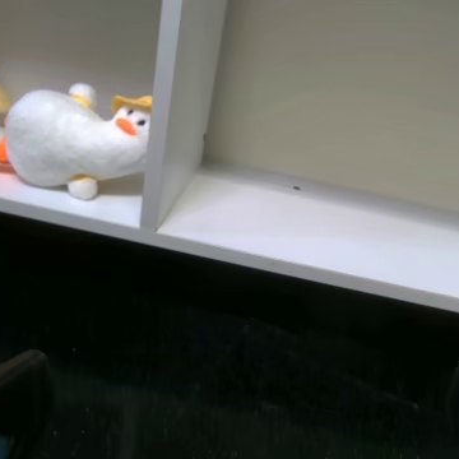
> Am I to the right of the plush duck at 70,148, meaning I should slide left? Yes or no?
yes
> How far is the plush duck at 70,148 in front of your fingers, counting only the gripper's forward direction? Use cm. Digits only.
23.7
